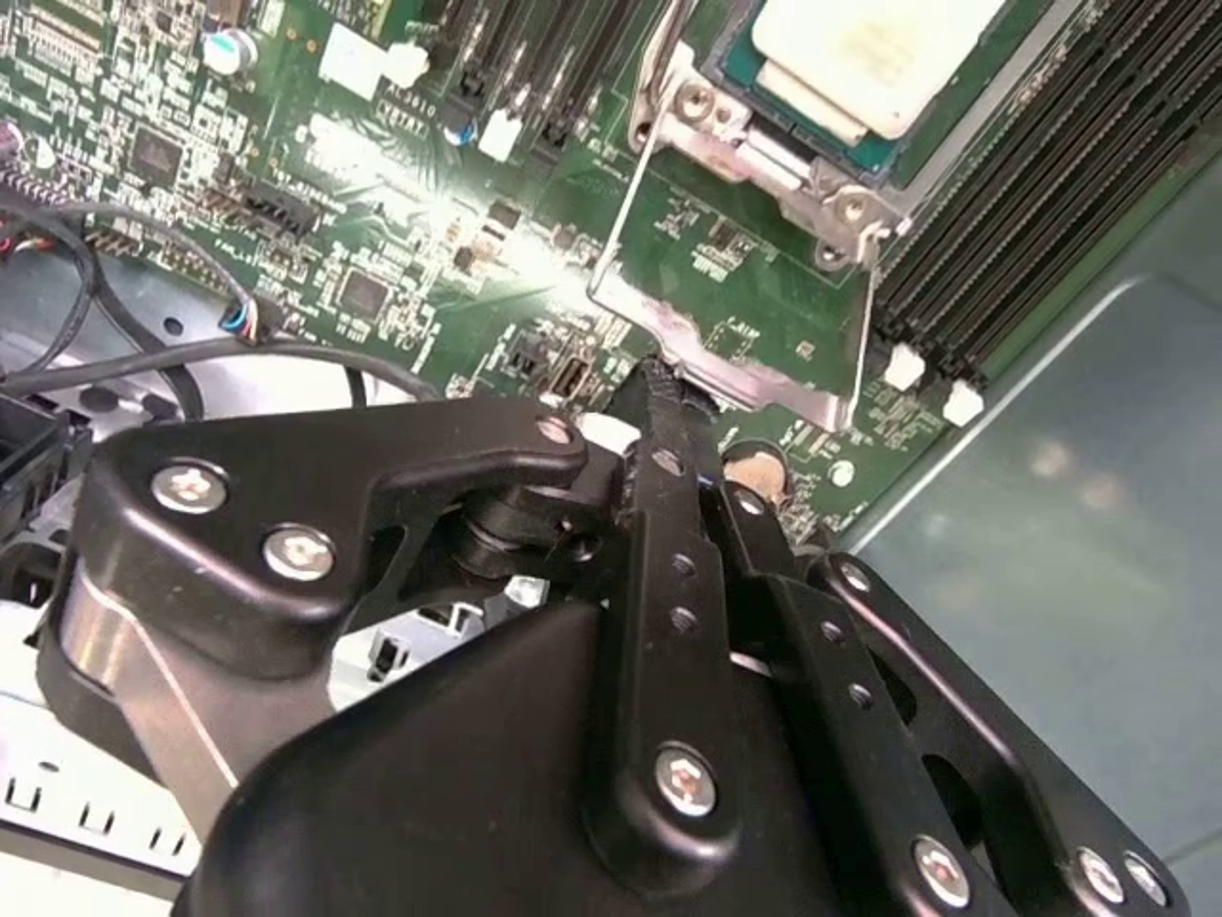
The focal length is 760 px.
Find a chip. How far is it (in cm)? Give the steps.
Position in the image: (155, 161)
Edges: (132, 147), (178, 170)
Size in the image = √((178 - 132)² + (170 - 147)²) = 51 px
Actual size ≈ 1.2 cm
Distance = focal length × actual size / size in the image = 760 × 1.2 / 51 = 17.9 cm
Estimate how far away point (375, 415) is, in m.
0.094
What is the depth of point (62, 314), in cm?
21.6
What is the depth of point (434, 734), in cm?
6.2
